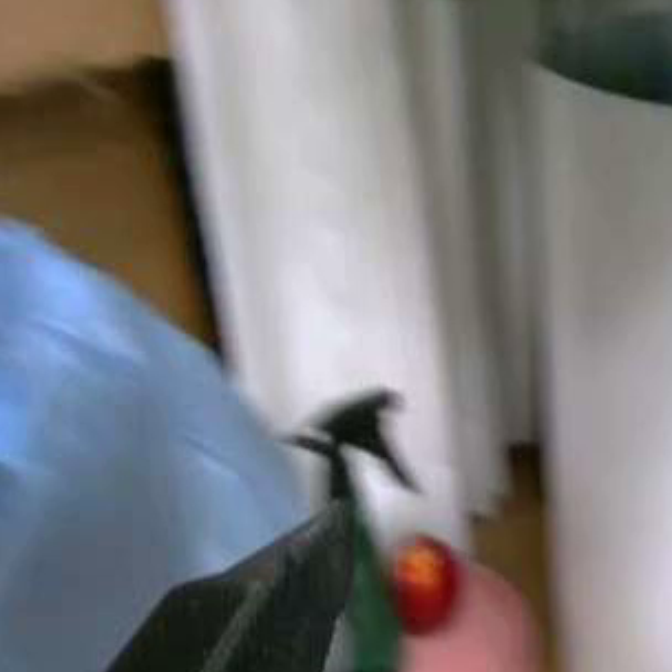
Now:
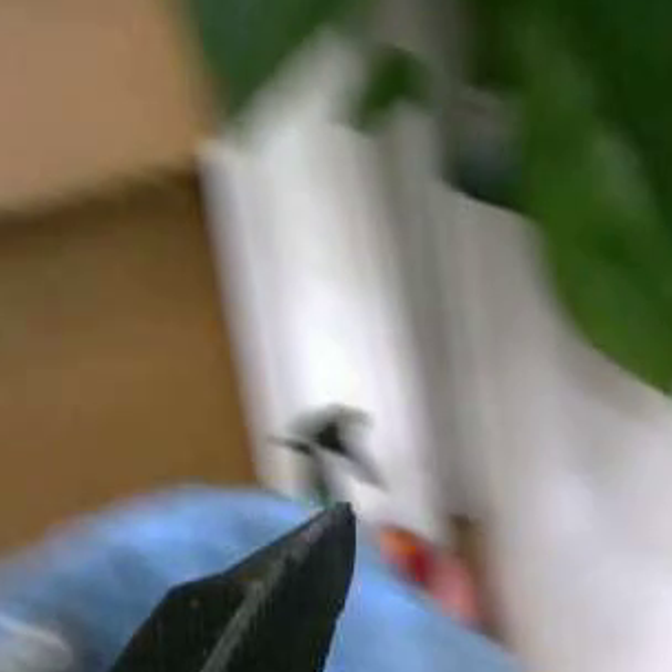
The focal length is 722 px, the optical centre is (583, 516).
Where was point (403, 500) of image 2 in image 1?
[430, 503]
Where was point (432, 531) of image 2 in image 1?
[455, 537]
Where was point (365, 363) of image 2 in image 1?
[390, 331]
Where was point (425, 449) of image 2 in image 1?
[457, 437]
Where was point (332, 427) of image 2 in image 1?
[368, 418]
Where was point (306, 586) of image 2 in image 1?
on the gripper
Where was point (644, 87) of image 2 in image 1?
out of view
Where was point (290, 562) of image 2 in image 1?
on the gripper
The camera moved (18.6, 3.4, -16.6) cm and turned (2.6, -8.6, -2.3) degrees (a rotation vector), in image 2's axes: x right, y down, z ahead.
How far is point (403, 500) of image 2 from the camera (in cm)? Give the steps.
Same point in image 1: (430, 503)
Lens distortion: small
With the camera's turn undone = (430, 503) rotated by (-2.6, 8.6, 2.3) degrees = (541, 532)
Shift in x = 541 - 403 = 138 px
Pixels from centre = 541 - 583 = -42 px
Depth = (focal length · move right - pixels from centre · move ahead) / shift = (722 · 18.6 - (-42) · (-16.6)) / 138 = (13429.2 - 697.2) / 138 = 12732 / 138 = 92.3 cm
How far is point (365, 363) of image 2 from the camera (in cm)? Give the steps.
Same point in image 1: (390, 331)
Lens distortion: small, but non-square pixels can throw off triangulation
Depth by eye ≈ 84.8 cm
